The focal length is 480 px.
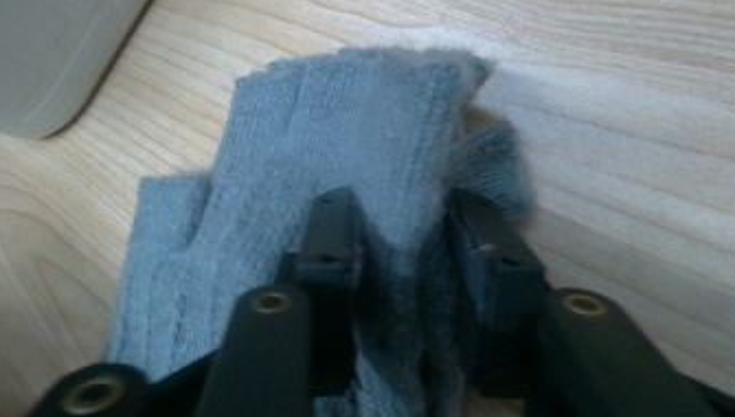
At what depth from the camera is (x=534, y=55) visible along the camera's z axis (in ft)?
0.391

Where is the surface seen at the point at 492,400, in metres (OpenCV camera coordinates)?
(0.023, 0.036, 0.090)

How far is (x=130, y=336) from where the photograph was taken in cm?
12.2

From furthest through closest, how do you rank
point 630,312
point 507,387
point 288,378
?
point 630,312 > point 507,387 > point 288,378

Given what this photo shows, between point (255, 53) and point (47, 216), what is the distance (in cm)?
10.3

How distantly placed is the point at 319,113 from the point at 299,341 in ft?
0.218

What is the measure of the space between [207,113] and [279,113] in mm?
48

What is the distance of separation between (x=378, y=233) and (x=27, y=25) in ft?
0.482

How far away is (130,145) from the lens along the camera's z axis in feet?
0.554

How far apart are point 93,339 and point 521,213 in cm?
13.8

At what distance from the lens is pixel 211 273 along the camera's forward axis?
11.4cm

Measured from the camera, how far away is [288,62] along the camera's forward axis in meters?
0.128

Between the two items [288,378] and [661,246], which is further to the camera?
[661,246]

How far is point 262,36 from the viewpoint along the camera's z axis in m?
0.157

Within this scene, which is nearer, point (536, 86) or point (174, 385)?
point (174, 385)

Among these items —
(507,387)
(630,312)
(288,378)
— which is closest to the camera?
(288,378)

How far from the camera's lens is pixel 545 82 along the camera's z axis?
0.116 metres

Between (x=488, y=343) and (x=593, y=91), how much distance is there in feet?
0.227

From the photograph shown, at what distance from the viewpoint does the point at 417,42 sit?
133 millimetres

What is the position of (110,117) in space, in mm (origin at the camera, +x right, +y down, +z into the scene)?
(-98, -35, 177)

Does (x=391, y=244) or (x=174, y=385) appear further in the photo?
(x=391, y=244)

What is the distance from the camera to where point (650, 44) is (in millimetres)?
109

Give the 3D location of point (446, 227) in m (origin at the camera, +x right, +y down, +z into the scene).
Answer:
(0.015, 0.004, 0.092)
